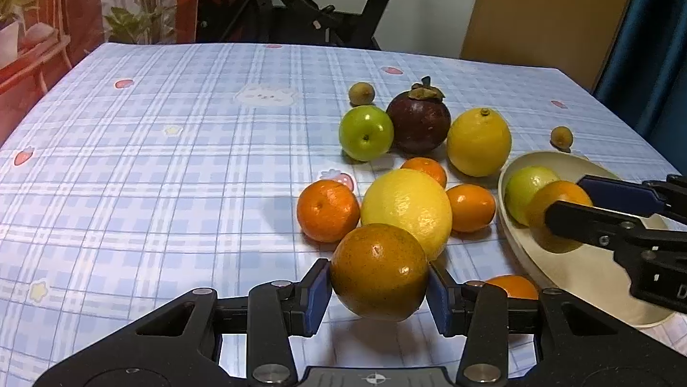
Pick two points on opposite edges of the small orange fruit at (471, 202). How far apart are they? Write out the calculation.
Actual size ≈ 3.3 cm
Edges: (469, 184), (476, 233)
Size in pixels = sqrt((476 - 469)^2 + (233 - 184)^2) = 49 px
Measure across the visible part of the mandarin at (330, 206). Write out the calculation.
Actual size ≈ 3.6 cm
Edges: (303, 231), (349, 190)
Size in pixels = sqrt((349 - 303)^2 + (231 - 190)^2) = 62 px
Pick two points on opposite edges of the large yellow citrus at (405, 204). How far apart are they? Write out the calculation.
Actual size ≈ 5.3 cm
Edges: (369, 186), (451, 229)
Size in pixels = sqrt((451 - 369)^2 + (229 - 186)^2) = 93 px
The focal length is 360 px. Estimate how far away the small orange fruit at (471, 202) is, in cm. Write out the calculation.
Depth = focal length * actual size / size in pixels = 360 * 3.3 / 49 = 24.2 cm
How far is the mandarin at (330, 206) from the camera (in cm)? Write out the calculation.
Depth = focal length * actual size / size in pixels = 360 * 3.6 / 62 = 20.9 cm
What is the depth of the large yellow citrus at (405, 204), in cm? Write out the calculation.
Depth = focal length * actual size / size in pixels = 360 * 5.3 / 93 = 20.5 cm
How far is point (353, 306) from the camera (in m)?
0.129
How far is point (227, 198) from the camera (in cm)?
22.8
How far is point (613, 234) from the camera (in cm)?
12.7
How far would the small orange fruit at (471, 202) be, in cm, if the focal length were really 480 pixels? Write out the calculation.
Depth = focal length * actual size / size in pixels = 480 * 3.3 / 49 = 32.3 cm
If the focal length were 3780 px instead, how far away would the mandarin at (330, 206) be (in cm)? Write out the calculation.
Depth = focal length * actual size / size in pixels = 3780 * 3.6 / 62 = 219.5 cm
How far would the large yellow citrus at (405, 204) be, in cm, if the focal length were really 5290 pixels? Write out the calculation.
Depth = focal length * actual size / size in pixels = 5290 * 5.3 / 93 = 301.5 cm
